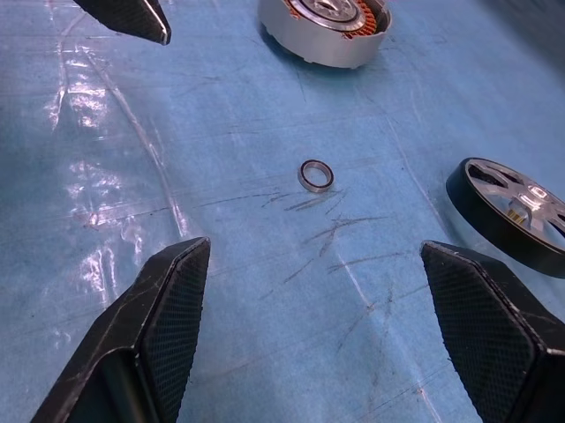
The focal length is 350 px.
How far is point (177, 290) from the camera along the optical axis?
0.077 meters

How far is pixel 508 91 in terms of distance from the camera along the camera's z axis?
0.322m

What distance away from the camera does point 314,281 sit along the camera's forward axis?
159mm

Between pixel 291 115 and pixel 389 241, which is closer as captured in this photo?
pixel 389 241

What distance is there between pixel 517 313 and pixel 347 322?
9.2cm

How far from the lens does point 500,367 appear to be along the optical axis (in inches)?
2.71

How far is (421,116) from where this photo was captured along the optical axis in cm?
25.6

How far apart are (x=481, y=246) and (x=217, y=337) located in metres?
0.159

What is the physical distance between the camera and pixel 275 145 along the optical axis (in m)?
0.198

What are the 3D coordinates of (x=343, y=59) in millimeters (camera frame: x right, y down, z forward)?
(45, -104, 235)

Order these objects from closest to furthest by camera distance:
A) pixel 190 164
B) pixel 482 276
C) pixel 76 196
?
pixel 482 276, pixel 76 196, pixel 190 164

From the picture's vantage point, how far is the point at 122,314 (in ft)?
0.218

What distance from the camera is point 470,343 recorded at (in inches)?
3.10

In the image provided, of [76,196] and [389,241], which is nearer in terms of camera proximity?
[76,196]

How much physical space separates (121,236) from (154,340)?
0.092 meters

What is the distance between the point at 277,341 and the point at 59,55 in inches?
7.43

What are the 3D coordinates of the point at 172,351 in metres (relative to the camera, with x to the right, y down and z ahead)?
(-0.022, 0.029, 0.073)

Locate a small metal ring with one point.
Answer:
(317, 174)
